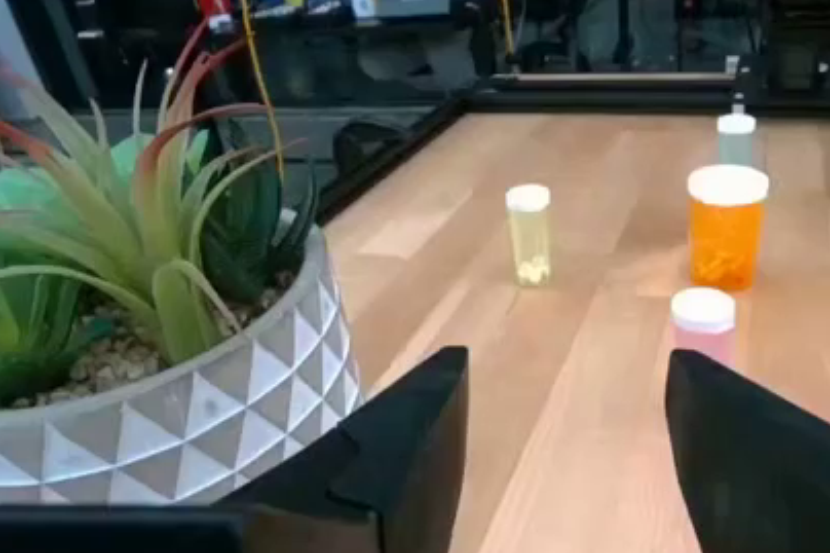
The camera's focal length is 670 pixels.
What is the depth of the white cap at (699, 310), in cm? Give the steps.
True size ≈ 2.6 cm
Opposite edges: (672, 310), (734, 310)
Size in pixels = 734 − 672 = 62 px
Distance = focal length × true size / size in pixels = 670 × 2.6 / 62 = 28.1 cm
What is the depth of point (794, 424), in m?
0.074
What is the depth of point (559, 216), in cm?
52.3
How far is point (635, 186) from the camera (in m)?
0.561
